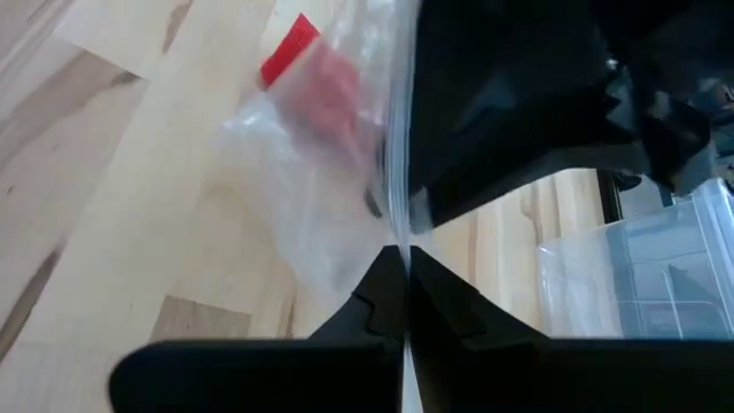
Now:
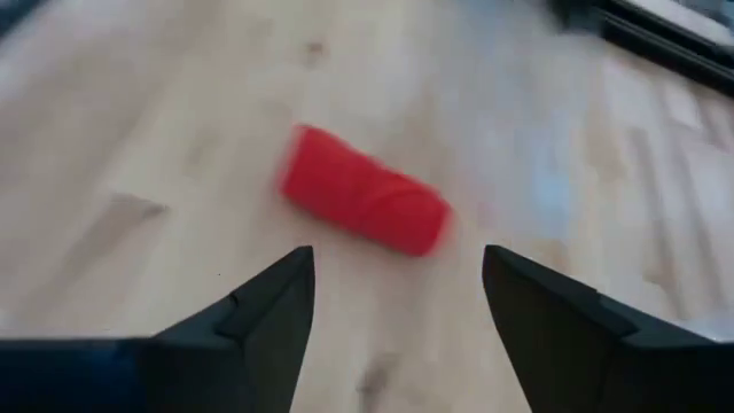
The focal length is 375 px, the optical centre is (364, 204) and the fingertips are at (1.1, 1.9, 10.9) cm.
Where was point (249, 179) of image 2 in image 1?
[230, 63]
